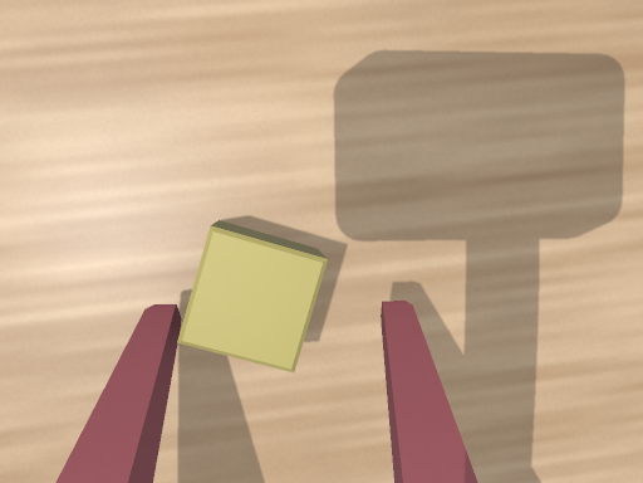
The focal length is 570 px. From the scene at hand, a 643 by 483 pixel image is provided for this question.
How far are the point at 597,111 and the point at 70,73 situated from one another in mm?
119

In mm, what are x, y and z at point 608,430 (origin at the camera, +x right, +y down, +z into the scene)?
(71, 47, 141)

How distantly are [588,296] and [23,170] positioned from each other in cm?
13.3

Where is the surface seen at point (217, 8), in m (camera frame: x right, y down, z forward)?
(-0.022, -0.051, 0.123)

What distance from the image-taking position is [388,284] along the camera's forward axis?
13.2cm

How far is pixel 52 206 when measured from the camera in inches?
4.84

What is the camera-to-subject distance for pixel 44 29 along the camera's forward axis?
0.393 feet

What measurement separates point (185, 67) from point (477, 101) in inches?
2.61

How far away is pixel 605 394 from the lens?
0.140 metres

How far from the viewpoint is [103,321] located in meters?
0.126

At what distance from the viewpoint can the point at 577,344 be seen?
138 millimetres

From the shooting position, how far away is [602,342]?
0.456ft

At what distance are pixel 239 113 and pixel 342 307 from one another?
0.163 ft

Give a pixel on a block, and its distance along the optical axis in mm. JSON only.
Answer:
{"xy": [253, 296], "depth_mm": 106}

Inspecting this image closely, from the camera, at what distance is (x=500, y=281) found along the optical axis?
135 millimetres
